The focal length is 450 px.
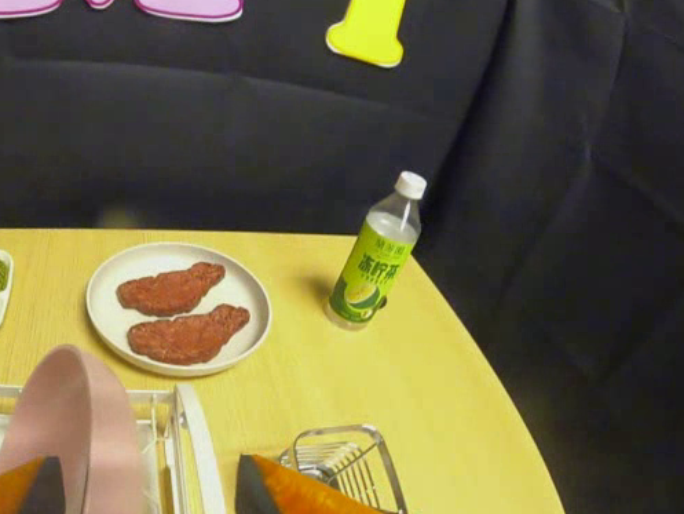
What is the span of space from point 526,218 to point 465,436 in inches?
22.62

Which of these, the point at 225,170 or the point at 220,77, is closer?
the point at 220,77

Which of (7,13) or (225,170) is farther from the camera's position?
(225,170)

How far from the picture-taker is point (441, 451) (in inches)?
16.82

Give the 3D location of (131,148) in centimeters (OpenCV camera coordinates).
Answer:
(-27.3, -17.6, 54.6)

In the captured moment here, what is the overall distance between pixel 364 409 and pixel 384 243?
0.635 feet

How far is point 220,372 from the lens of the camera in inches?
16.37

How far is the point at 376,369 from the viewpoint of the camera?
19.56 inches

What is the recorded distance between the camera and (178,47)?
495 millimetres

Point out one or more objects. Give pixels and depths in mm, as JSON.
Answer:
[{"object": "wooden table", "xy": [450, 390], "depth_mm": 511}]

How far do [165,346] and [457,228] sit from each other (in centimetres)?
74.9

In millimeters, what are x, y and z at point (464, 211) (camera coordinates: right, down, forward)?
(277, -112, 966)

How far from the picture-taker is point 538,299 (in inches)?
35.04

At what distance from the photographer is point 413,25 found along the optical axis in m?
0.672

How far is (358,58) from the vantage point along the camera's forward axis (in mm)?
658

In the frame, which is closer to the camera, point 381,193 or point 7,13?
point 7,13

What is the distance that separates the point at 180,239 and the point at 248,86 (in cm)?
26.9

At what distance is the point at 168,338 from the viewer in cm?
40.2
